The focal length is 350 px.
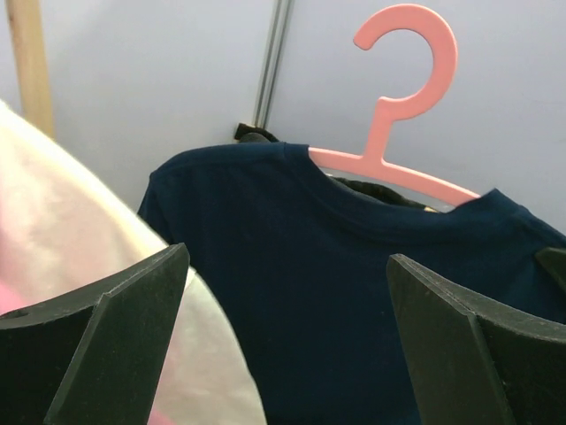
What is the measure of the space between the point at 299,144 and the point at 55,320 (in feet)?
0.854

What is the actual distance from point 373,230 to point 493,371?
9.33 inches

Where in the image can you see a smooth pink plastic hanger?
(380, 133)

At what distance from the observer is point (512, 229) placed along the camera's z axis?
0.887 ft

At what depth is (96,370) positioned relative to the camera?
0.081 m

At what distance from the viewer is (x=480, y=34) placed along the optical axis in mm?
565

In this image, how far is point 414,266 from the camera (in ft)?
0.403

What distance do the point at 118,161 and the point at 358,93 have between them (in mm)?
483

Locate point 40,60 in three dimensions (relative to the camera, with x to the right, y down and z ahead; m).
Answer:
(-0.221, -0.138, 0.303)

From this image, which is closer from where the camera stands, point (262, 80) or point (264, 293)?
point (264, 293)

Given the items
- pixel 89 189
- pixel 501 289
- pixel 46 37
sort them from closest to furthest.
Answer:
pixel 89 189 → pixel 501 289 → pixel 46 37

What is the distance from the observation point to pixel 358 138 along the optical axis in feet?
2.416

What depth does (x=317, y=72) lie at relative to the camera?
74.8 cm

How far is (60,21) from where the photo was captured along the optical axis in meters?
0.452

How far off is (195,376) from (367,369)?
0.547 ft

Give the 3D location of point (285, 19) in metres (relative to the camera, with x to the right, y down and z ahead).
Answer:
(-0.007, -0.425, 0.742)

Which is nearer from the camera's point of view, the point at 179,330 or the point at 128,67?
the point at 179,330

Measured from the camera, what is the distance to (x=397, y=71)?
65.4cm
